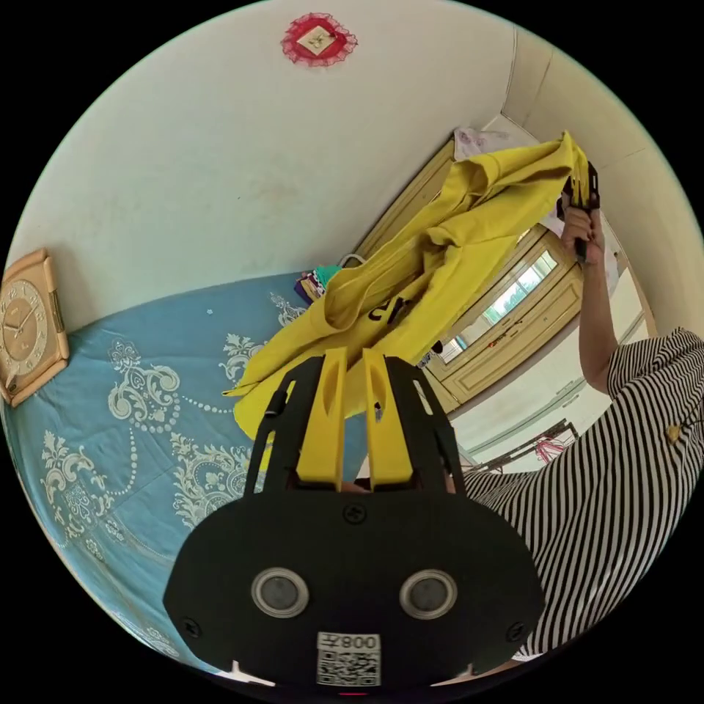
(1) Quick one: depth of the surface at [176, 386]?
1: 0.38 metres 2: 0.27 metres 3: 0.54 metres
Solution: 3
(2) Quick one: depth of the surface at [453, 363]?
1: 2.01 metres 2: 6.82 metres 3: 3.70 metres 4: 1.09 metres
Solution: 1
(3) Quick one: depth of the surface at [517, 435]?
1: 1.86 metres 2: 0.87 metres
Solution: 1
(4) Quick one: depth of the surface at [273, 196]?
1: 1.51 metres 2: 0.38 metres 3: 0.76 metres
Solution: 3
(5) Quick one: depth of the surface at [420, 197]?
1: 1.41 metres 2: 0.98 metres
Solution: 1
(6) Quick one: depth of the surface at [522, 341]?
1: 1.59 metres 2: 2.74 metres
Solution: 1
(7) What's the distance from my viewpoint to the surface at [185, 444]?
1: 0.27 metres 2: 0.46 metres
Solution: 2
